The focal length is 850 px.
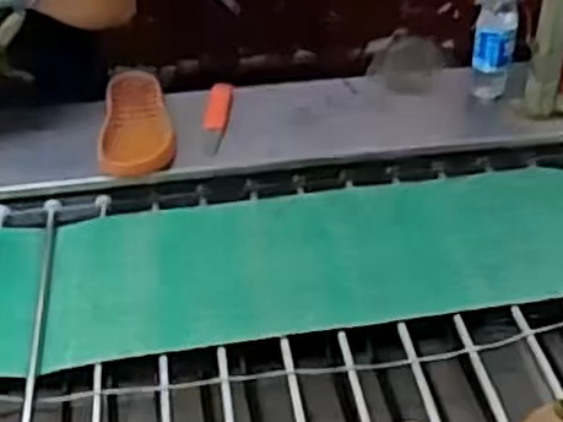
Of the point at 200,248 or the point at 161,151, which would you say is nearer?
the point at 200,248

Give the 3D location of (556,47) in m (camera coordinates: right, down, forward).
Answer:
(0.401, -0.238, 1.251)

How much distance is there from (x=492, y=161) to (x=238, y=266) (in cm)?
43.9

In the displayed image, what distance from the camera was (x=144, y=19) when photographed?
2.510 meters

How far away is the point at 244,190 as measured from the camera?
1.230 meters

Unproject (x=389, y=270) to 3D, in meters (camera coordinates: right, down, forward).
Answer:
(0.135, 0.074, 1.057)

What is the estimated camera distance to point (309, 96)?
4.403ft

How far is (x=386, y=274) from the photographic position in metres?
1.054

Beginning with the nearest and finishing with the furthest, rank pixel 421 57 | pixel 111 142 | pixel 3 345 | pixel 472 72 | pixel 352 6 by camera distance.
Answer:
pixel 3 345
pixel 111 142
pixel 472 72
pixel 421 57
pixel 352 6

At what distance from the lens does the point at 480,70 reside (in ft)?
4.421

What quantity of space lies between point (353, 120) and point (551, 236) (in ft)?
1.208

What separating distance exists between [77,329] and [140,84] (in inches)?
19.55

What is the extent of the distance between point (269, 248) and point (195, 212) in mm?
111

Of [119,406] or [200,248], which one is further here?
[119,406]

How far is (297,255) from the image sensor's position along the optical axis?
1.086 m

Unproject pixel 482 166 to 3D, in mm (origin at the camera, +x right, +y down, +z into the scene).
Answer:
(298, -66, 1259)

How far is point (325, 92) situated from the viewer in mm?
1356

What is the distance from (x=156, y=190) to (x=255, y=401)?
36.3 centimetres

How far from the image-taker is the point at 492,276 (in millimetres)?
1043

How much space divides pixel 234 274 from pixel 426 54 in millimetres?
929

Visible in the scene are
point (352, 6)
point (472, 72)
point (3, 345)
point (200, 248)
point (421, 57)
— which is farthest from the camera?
point (352, 6)

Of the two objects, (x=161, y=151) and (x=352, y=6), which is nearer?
(x=161, y=151)

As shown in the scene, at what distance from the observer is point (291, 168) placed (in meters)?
1.248
